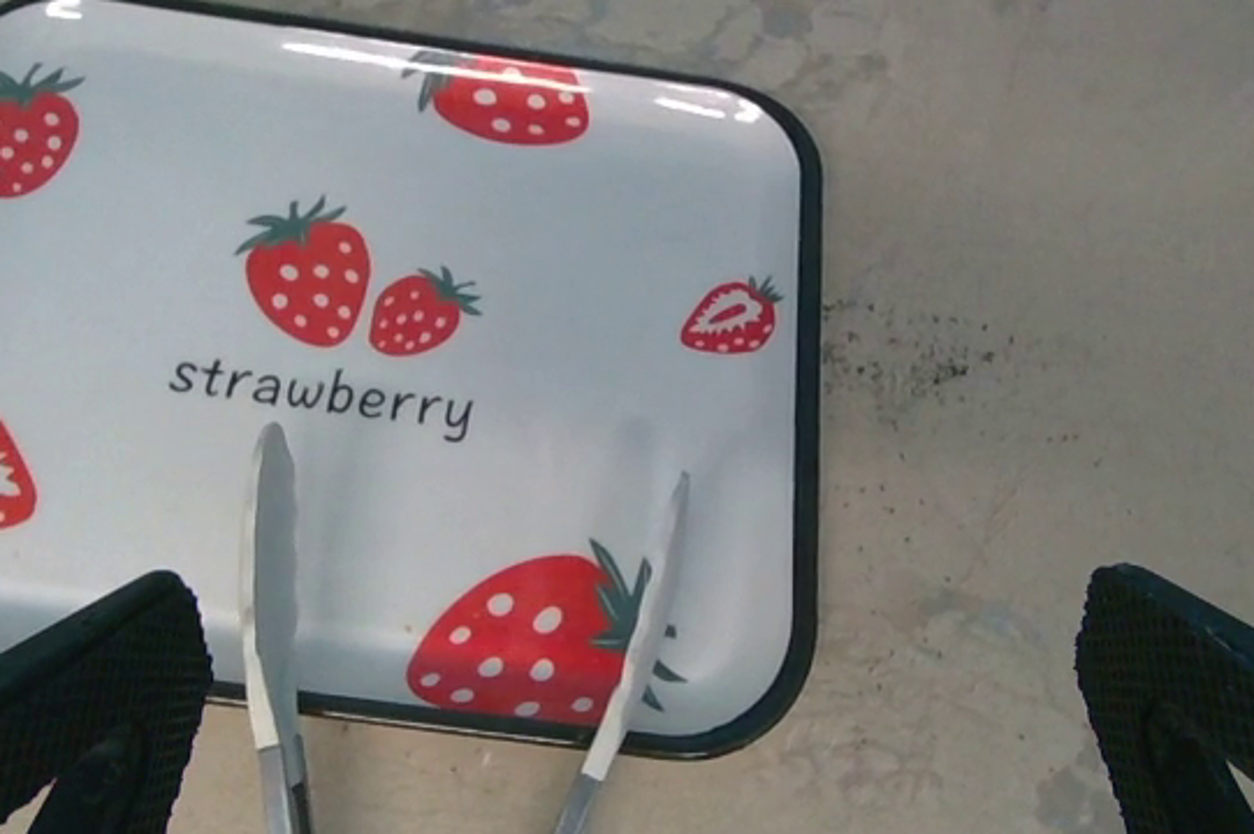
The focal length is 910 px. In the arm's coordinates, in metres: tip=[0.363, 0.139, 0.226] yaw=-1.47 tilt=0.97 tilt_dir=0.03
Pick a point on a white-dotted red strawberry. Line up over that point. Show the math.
White-dotted red strawberry: at (304, 258)
Going straight down, the gripper lands at: (575, 730)
Error right in the picture ≈ -0.109 m
Error up in the picture ≈ 0.167 m
Picture right, in the arm's axes = (cos(yaw), sin(yaw)) = (cos(-1.47), sin(-1.47)) = (0.101, -0.995)
Picture up, in the arm's axes = (-sin(yaw), cos(yaw)) = (0.995, 0.101)
Move = error right × picture right + error up × picture up = -0.109 × (0.101, -0.995) + 0.167 × (0.995, 0.101) = (0.155, 0.125) m
Goal = tip + move = (0.363, 0.139) + (0.155, 0.125) = (0.518, 0.264) m
Length of the move = √(0.155² + 0.125²) = 0.199 m
Lined up before the move (within 0.02 m)? 0.199 ≥ 0.02, so no
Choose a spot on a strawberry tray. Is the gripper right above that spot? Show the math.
Strawberry tray: at (511, 281)
Going straight down, the gripper lands at: (575, 730)
Error right in the picture ≈ -0.029 m
Error up in the picture ≈ 0.161 m
Picture right, in the arm's axes = (cos(yaw), sin(yaw)) = (cos(-1.47), sin(-1.47)) = (0.101, -0.995)
Picture up, in the arm's axes = (-sin(yaw), cos(yaw)) = (0.995, 0.101)
Move = error right × picture right + error up × picture up = -0.029 × (0.101, -0.995) + 0.161 × (0.995, 0.101) = (0.157, 0.045) m
Goal = tip + move = (0.363, 0.139) + (0.157, 0.045) = (0.520, 0.184) m
Length of the move = √(0.157² + 0.045²) = 0.163 m
Lined up (within 0.02 m)? 0.163 ≥ 0.02, so no
